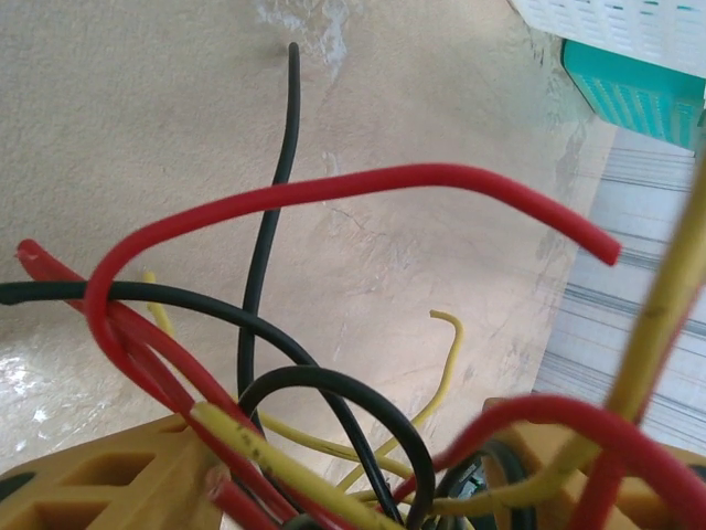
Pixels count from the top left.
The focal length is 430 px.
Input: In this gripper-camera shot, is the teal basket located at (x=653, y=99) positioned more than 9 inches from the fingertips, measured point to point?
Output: yes
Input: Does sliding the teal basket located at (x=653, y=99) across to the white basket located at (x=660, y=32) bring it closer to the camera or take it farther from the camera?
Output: closer
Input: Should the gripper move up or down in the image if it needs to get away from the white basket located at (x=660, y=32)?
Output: down
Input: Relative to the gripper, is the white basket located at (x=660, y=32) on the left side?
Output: no
